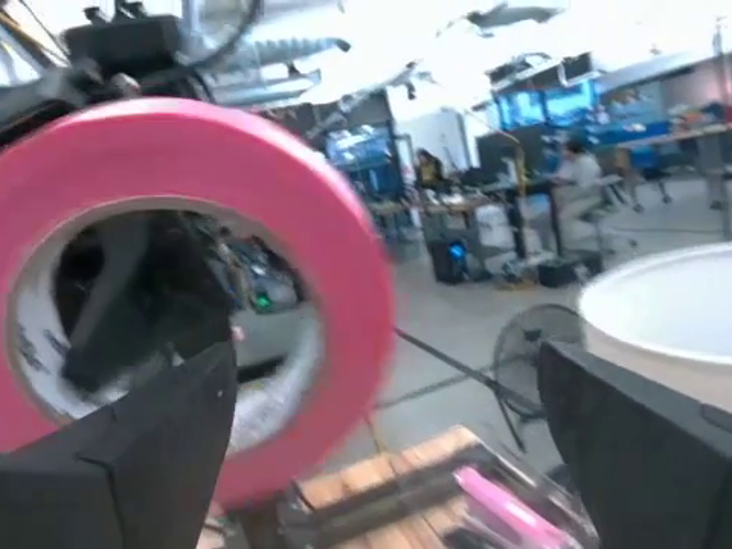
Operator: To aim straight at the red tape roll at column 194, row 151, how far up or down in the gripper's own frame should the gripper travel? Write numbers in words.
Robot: up four centimetres
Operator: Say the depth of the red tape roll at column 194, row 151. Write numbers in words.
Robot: eleven centimetres
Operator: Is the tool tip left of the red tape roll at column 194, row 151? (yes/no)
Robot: no
